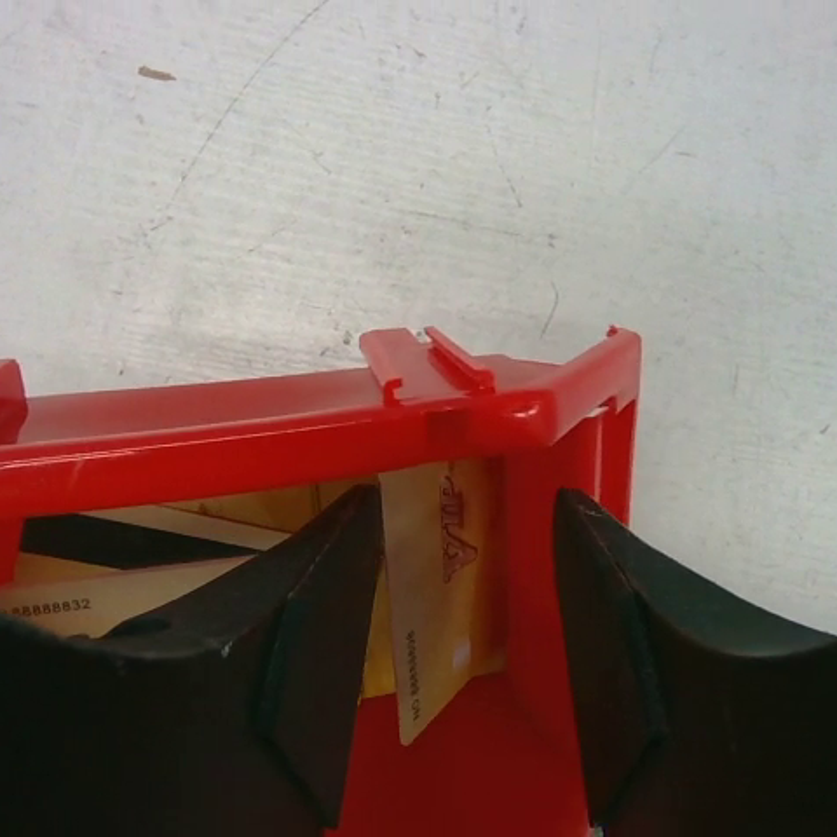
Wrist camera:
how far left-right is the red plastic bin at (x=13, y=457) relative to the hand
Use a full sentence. The lateral shift required before the jaws line up with the red plastic bin at (x=13, y=457) is 5.9cm to the left.
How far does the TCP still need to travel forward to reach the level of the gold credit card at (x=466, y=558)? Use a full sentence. Counting only the direction the gripper points, the gold credit card at (x=466, y=558) is ahead of the jaw tips by 0.6cm.
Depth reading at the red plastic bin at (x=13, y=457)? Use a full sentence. The distance between the lens and the red plastic bin at (x=13, y=457) is 9.0cm.
